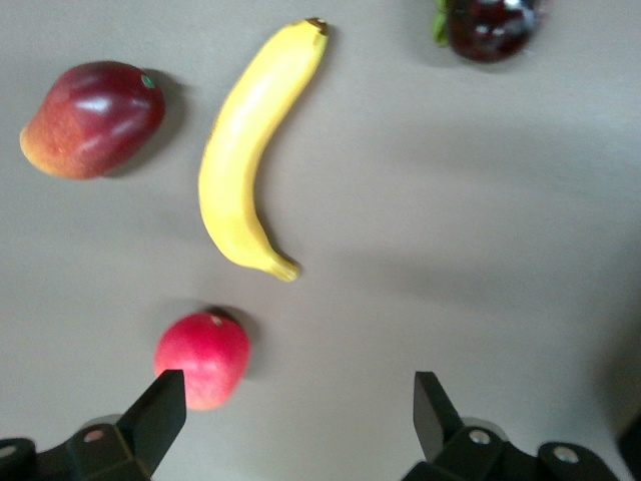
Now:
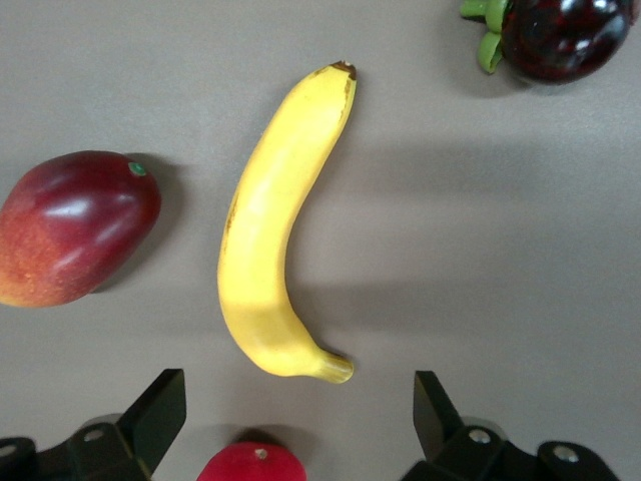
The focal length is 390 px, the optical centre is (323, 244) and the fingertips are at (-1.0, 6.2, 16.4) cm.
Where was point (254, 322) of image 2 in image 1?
[223, 219]
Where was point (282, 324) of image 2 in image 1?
[245, 225]
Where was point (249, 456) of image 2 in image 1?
[206, 320]
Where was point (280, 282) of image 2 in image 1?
[247, 191]
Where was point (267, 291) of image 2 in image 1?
[235, 196]
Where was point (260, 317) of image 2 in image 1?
[228, 216]
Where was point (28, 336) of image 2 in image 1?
[58, 203]
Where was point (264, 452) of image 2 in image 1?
[219, 321]
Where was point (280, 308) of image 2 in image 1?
[245, 212]
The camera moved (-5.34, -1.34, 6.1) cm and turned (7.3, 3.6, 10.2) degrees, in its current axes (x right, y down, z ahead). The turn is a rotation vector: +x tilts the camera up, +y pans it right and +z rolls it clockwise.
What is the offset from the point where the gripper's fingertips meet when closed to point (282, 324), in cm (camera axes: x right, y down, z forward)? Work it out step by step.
Same point in image 1: (245, 225)
Lens distortion: small
With the camera's turn undone = (245, 225) rotated by (-7.3, -3.6, -10.2) degrees = (221, 291)
Disparity in x = 221 - 282 = -61 px
Pixels from centre = 221 - 323 = -102 px
Depth = (focal length * move right - pixels from centre * move ahead) / disparity = (390 * (-5.34) - (-102) * 6.1) / (-61) = (-2082.6 - (-622.2)) / (-61) = -1460.4 / (-61) = 23.9 cm
Right of the camera = (x - centre x) * depth / focal length = (282 - 323) * 23.9 / 390 = -2.5 cm
Down from the camera = (y - centre y) * depth / focal length = (324 - 244) * 23.9 / 390 = 4.9 cm
From the fingertips = (right, down, depth) - fingertips = (-2.5, 4.9, 23.9) - (-1.0, 6.2, 16.4) = (-1.5, -1.3, 7.5) cm
Between the fingers? no
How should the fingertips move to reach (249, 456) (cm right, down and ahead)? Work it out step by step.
Same point in image 1: (206, 320)
Lens distortion: small
With the camera's turn undone = (206, 320) rotated by (-7.3, -3.6, -10.2) degrees = (195, 398)
Disparity in y = 398 - 456 = -58 px
Pixels from centre = 398 - 244 = 154 px
Depth = (focal length * move down - pixels from centre * move ahead) / disparity = (390 * (-1.34) - 154 * 6.1) / (-58) = (-522.6 - 939.4) / (-58) = -1462 / (-58) = 25.2 cm
Right of the camera = (x - centre x) * depth / focal length = (249 - 323) * 25.2 / 390 = -4.8 cm
Down from the camera = (y - centre y) * depth / focal length = (456 - 244) * 25.2 / 390 = 13.7 cm
From the fingertips = (right, down, depth) - fingertips = (-4.8, 13.7, 25.2) - (-1.0, 6.2, 16.4) = (-3.8, 7.5, 8.8) cm
Between the fingers? no
